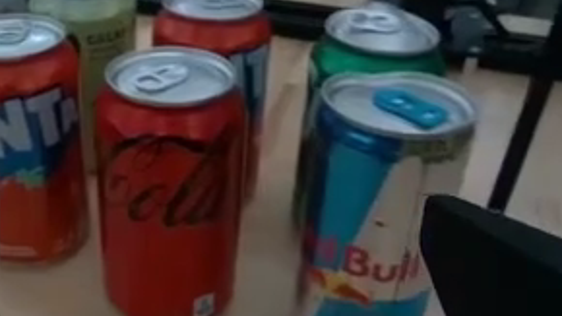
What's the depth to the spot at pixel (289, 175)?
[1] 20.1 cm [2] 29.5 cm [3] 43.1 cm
3
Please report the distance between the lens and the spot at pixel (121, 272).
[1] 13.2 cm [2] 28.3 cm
2
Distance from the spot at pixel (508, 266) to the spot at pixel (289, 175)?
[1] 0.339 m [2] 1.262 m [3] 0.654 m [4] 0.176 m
1
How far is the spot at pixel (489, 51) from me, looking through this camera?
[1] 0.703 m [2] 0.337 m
1
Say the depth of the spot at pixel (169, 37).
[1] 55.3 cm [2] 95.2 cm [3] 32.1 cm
3
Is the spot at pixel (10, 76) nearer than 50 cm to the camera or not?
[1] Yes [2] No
1
